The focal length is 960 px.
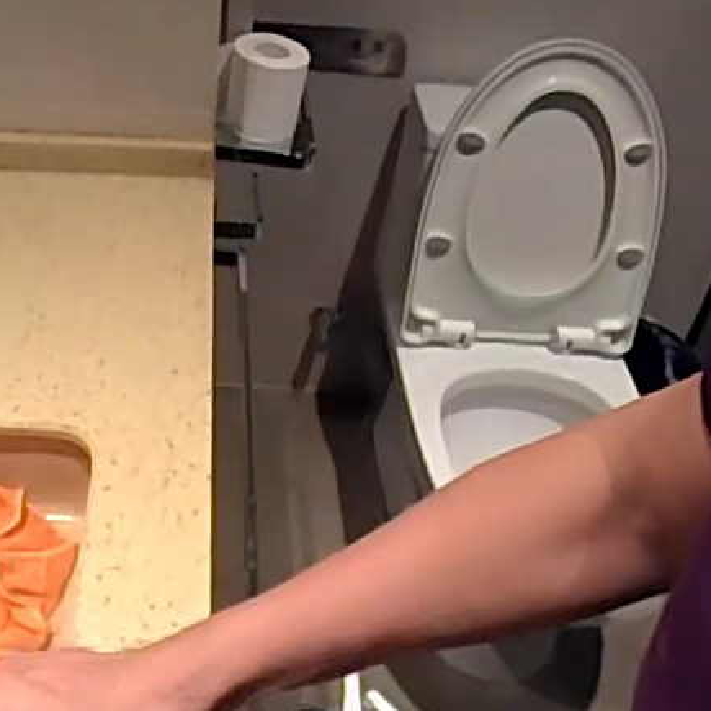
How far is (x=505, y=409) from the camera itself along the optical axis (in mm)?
1620

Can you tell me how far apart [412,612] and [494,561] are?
0.139 ft

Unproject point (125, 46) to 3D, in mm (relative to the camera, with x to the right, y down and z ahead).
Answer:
(-366, -493, 1476)

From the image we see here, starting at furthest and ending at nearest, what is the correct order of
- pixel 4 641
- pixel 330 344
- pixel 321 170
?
pixel 330 344 > pixel 321 170 > pixel 4 641

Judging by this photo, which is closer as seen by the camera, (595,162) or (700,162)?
(595,162)

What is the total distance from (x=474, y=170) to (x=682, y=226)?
21.38 inches

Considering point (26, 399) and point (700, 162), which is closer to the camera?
point (26, 399)

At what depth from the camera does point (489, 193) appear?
147.1 centimetres

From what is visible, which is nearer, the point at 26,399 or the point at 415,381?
the point at 26,399

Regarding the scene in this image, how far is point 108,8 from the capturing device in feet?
4.600

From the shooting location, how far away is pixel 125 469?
776mm

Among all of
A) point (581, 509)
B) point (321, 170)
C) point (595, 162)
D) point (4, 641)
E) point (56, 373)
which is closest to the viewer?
point (581, 509)

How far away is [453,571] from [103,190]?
0.780m

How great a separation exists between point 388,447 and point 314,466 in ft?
0.460

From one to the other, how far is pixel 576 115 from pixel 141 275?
0.772 meters

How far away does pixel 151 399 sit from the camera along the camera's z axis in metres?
0.832

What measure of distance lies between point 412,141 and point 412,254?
18.4 centimetres

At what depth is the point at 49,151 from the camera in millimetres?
1075

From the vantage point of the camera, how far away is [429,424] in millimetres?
1601

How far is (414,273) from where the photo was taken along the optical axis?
4.899ft

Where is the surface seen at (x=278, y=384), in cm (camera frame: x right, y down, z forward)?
(-16.2, 6.0, 201.9)

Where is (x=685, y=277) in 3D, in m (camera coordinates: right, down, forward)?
(0.606, -0.149, 1.859)

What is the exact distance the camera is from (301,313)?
193.0 cm
